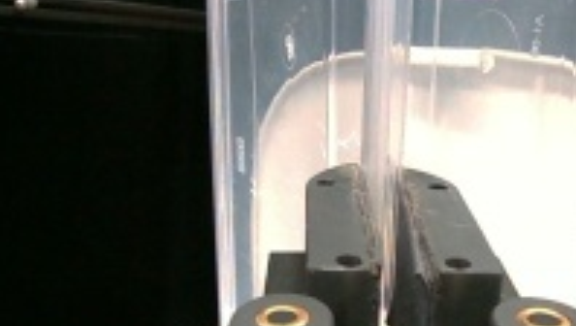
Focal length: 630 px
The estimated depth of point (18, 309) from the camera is 1.1m.
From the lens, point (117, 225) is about 1.2m away.
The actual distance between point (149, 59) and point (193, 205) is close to 0.3m.
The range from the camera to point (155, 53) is 1.2m.
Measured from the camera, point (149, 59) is 1.2m away.
